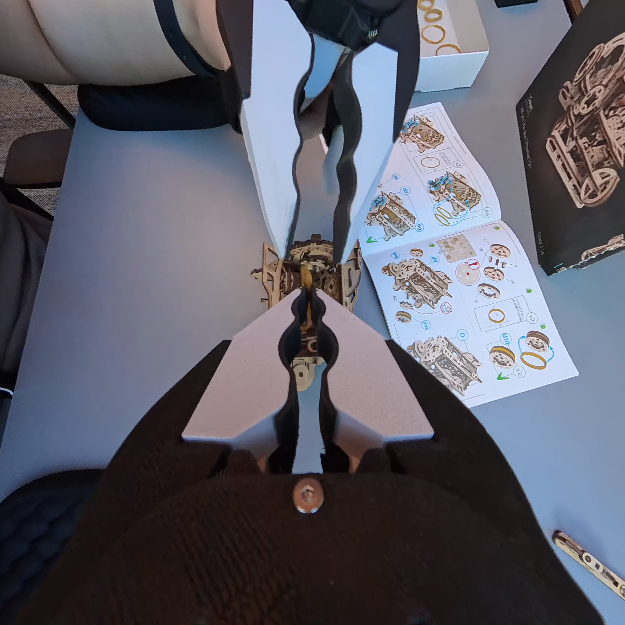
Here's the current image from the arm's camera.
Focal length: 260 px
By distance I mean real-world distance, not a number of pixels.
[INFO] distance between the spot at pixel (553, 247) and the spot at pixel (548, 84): 154 mm.
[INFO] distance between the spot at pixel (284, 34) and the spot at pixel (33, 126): 1852 mm.
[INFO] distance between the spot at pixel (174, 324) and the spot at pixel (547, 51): 513 mm.
